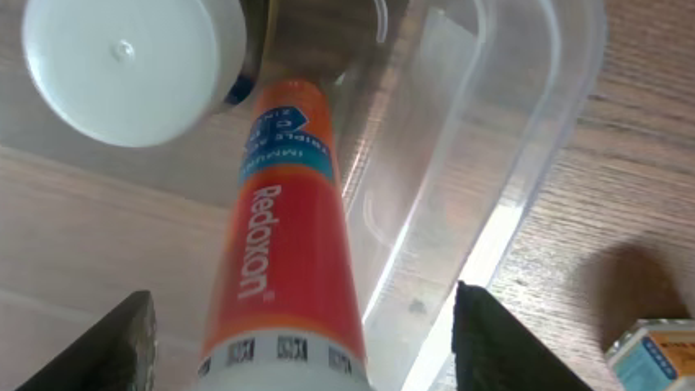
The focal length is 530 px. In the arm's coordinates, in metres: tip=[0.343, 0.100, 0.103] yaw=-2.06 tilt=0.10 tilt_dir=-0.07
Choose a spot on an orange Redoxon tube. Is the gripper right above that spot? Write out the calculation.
Orange Redoxon tube: pixel (286, 226)
Where the gripper would land: (299, 122)
Offset right in the image ≈ 0.001 m
Offset up in the image ≈ 0.014 m, ignoring height (the point only appears below the landing spot because of the viewpoint)
Image right, in the arm's axes = (cos(yaw), sin(yaw)) = (cos(-2.06), sin(-2.06)) = (-0.470, -0.883)
Image up, in the arm's axes = (-sin(yaw), cos(yaw)) = (0.883, -0.470)
Move = offset right · image right + offset up · image up = 0.001 · (-0.470, -0.883) + 0.014 · (0.883, -0.470) = (0.012, -0.007) m
Goal = tip + move = (0.343, 0.100) + (0.012, -0.007) = (0.355, 0.093) m
Distance to move = √(0.012² + (-0.007)²) = 0.014 m
Lined up (within 0.02 m)? 0.014 < 0.02, so yes
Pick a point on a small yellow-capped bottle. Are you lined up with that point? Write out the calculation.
Small yellow-capped bottle: pixel (682, 365)
Where the gripper would land: (299, 122)
Offset right in the image ≈ 0.145 m
Offset up in the image ≈ -0.085 m
Image right, in the arm's axes = (cos(yaw), sin(yaw)) = (cos(-2.06), sin(-2.06)) = (-0.470, -0.883)
Image up, in the arm's axes = (-sin(yaw), cos(yaw)) = (0.883, -0.470)
Move = offset right · image right + offset up · image up = 0.145 · (-0.470, -0.883) + (-0.085) · (0.883, -0.470) = (-0.143, -0.088) m
Goal = tip + move = (0.343, 0.100) + (-0.143, -0.088) = (0.200, 0.012) m
Distance to move = √((-0.143)² + (-0.088)²) = 0.168 m
Lined up (within 0.02 m)? 0.168 ≥ 0.02, so no
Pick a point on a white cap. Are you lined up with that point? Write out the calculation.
White cap: pixel (134, 38)
Where the gripper would land: (299, 122)
Offset right in the image ≈ -0.020 m
Offset up in the image ≈ 0.052 m
Image right, in the arm's axes = (cos(yaw), sin(yaw)) = (cos(-2.06), sin(-2.06)) = (-0.470, -0.883)
Image up, in the arm's axes = (-sin(yaw), cos(yaw)) = (0.883, -0.470)
Move = offset right · image right + offset up · image up = -0.020 · (-0.470, -0.883) + 0.052 · (0.883, -0.470) = (0.055, -0.007) m
Goal = tip + move = (0.343, 0.100) + (0.055, -0.007) = (0.398, 0.093) m
Distance to move = √(0.055² + (-0.007)²) = 0.055 m
Lined up (within 0.02 m)? 0.055 ≥ 0.02, so no
